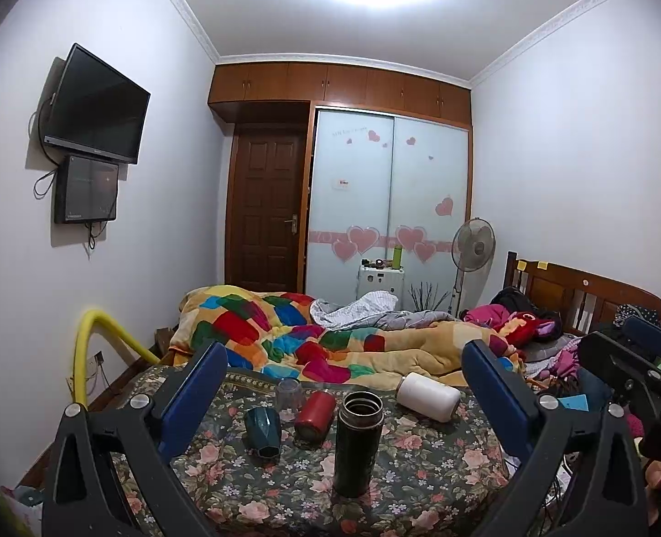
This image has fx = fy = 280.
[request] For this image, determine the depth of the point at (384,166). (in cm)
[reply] 233.9
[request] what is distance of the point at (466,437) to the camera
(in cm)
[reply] 46.8
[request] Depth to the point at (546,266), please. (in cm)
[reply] 130.0
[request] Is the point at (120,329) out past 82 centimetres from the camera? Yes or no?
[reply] Yes
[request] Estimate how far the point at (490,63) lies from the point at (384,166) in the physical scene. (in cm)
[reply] 143.9
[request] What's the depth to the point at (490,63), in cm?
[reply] 165.9
